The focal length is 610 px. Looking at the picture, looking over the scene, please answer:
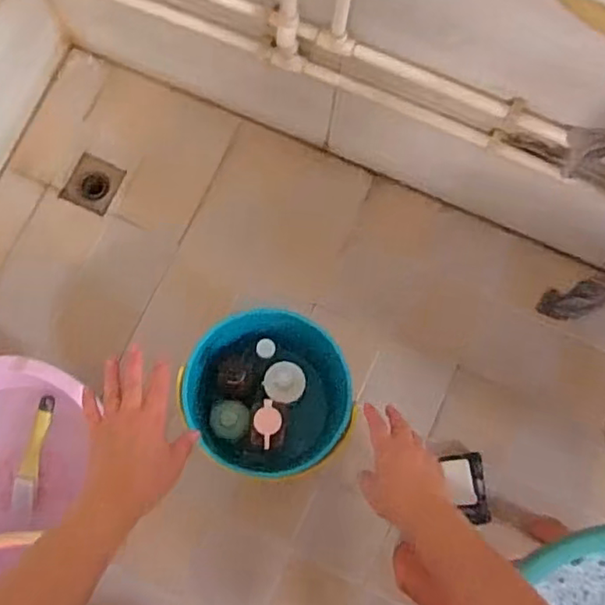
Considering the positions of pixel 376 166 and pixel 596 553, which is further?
pixel 376 166

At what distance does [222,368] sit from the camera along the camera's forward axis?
986mm

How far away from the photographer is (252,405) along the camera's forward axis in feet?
3.31

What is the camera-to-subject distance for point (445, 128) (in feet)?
3.36

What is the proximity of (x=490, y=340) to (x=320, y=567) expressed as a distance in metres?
0.55

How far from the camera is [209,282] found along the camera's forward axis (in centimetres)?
126.0

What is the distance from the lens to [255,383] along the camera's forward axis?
39.87 inches

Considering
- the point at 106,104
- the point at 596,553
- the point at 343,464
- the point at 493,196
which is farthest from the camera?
the point at 106,104

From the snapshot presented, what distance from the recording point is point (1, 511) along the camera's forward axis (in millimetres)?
1022

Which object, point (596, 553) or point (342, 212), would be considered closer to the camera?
point (596, 553)

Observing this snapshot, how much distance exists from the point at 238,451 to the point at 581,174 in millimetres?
682

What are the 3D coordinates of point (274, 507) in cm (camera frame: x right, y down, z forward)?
(-5.1, 38.0, 110.6)

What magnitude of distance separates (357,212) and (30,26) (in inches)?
28.45

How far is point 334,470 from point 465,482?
0.24 metres

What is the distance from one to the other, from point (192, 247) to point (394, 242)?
1.370 ft

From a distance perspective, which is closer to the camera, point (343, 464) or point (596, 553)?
point (596, 553)

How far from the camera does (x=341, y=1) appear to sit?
33.89 inches

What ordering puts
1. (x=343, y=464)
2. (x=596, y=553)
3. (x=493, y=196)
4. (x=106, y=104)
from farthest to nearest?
(x=106, y=104)
(x=493, y=196)
(x=343, y=464)
(x=596, y=553)

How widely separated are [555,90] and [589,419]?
64.4 centimetres

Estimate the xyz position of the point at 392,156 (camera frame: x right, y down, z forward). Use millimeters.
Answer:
(181, -293, 1272)

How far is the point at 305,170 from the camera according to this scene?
1297mm

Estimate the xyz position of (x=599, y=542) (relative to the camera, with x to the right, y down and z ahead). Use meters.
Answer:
(0.377, 0.305, 0.769)

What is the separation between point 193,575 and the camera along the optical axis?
41.38 inches
